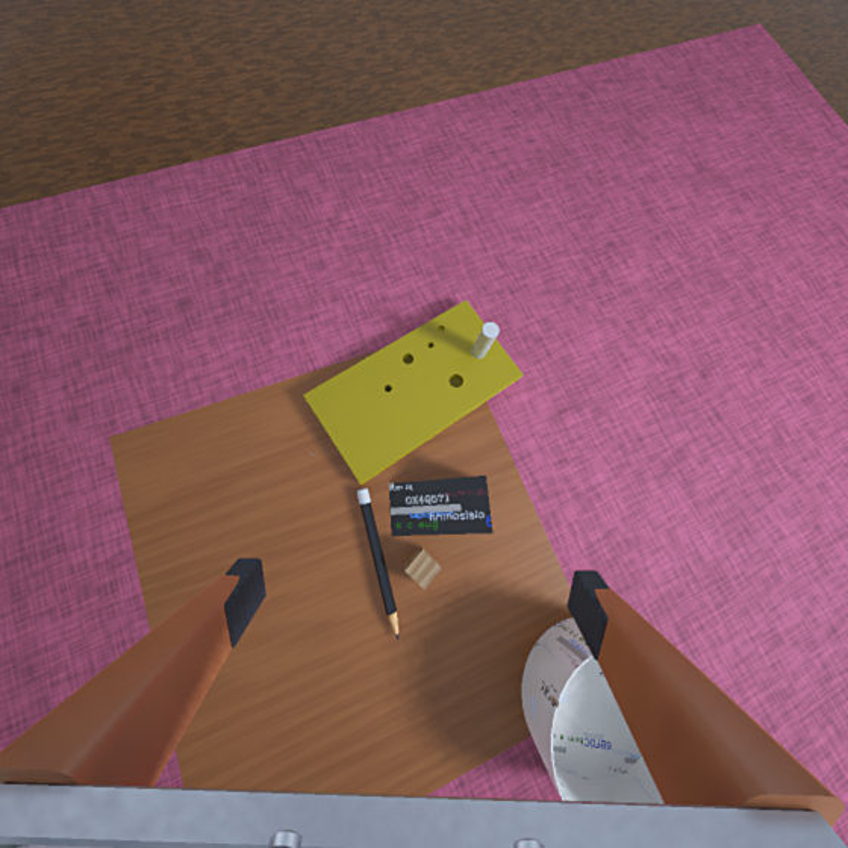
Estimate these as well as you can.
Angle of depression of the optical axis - 77°
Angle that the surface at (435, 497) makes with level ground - 25°
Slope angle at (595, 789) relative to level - 86°
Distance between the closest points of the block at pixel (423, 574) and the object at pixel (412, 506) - 0.011m
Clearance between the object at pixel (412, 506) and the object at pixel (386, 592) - 0.012m
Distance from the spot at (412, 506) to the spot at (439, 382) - 0.129m
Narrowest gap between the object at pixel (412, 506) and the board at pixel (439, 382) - 0.014m
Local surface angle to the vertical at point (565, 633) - 4°
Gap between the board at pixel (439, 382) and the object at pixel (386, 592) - 0.005m
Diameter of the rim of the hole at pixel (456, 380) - 0.015m
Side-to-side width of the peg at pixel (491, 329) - 0.016m
